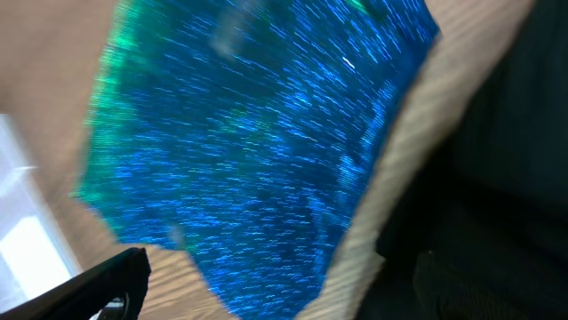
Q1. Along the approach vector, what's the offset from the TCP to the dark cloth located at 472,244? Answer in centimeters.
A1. 6.0

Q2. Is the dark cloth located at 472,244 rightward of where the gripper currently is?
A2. yes

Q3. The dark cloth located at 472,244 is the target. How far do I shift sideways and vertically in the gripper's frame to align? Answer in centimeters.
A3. 11.1 right and 4.3 down

